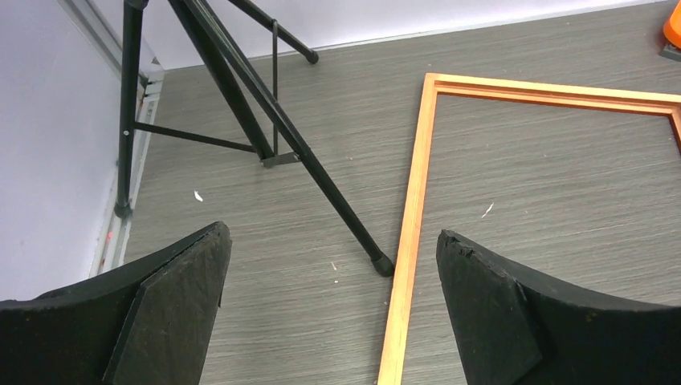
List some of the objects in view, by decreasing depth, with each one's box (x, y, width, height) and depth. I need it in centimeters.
- wooden frame: [377, 73, 304, 312], 30.7 cm
- black tripod: [115, 0, 279, 277], 29.7 cm

